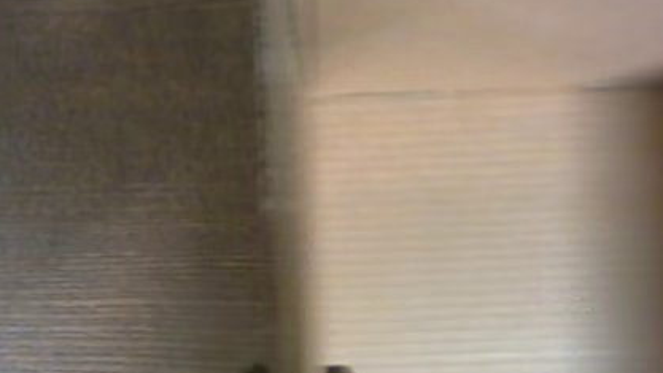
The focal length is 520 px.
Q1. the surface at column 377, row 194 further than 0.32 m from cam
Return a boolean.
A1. False

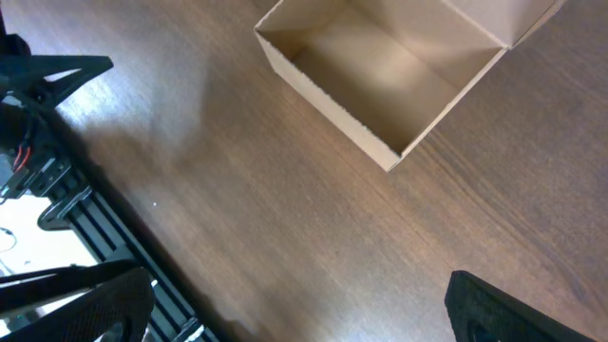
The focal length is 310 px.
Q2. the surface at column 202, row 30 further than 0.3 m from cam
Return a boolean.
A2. True

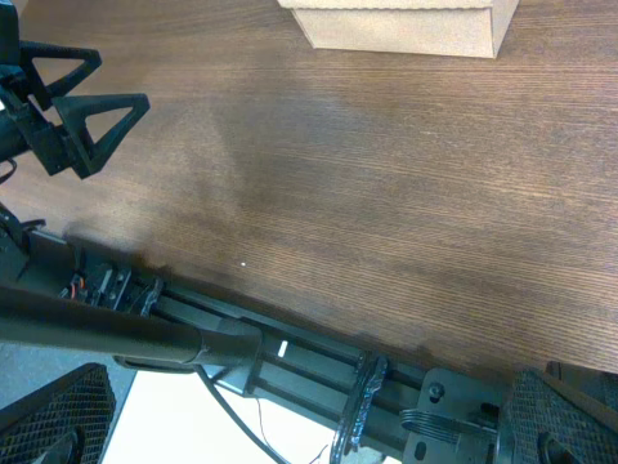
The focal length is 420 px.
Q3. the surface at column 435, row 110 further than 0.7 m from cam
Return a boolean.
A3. False

